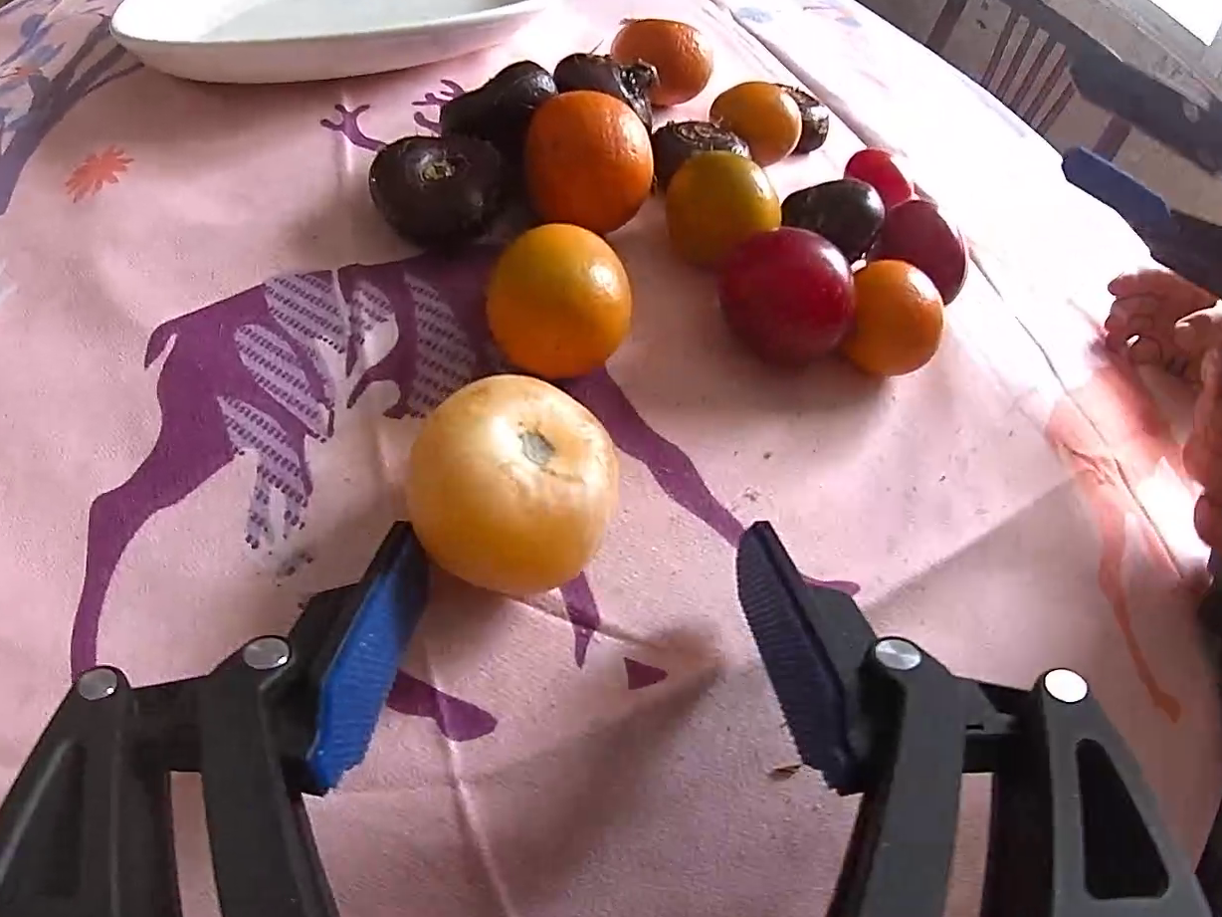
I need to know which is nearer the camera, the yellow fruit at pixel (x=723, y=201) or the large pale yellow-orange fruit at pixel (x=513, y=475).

large pale yellow-orange fruit

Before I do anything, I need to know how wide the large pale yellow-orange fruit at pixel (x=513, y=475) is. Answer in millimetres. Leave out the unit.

37

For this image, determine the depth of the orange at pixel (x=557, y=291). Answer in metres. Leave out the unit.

0.138

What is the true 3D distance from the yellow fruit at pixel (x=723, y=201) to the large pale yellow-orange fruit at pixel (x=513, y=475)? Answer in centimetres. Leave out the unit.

11.5

